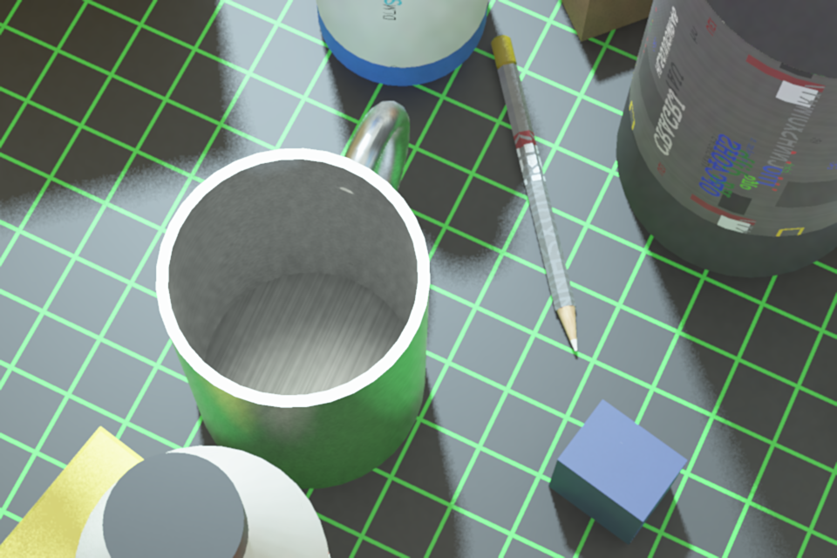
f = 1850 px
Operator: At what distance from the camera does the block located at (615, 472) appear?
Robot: 22.0 in.
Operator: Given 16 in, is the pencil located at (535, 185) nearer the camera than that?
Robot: No.
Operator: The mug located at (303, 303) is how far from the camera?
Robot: 24.0 in.
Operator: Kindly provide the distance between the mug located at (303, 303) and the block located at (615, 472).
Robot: 4.8 in.
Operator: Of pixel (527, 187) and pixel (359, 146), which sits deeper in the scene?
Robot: Pixel (527, 187).
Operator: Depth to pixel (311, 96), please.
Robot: 25.2 in.
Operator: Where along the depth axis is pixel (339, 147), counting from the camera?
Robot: 24.9 in.
